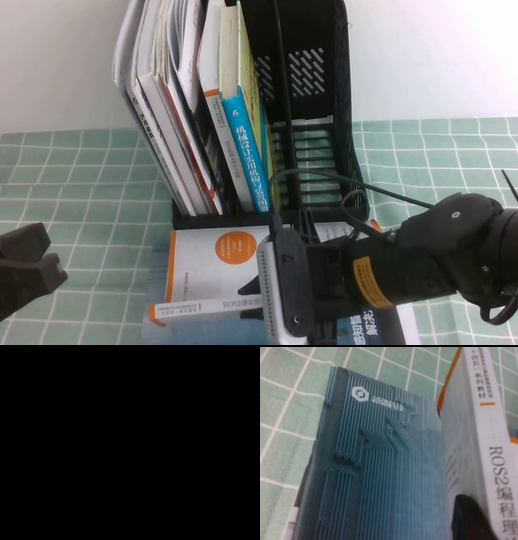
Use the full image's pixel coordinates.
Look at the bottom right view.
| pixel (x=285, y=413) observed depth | 25 cm |
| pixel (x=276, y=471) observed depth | 22 cm |
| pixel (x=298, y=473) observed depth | 23 cm |
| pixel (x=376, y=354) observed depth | 33 cm |
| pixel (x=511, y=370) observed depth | 44 cm |
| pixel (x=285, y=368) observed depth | 27 cm |
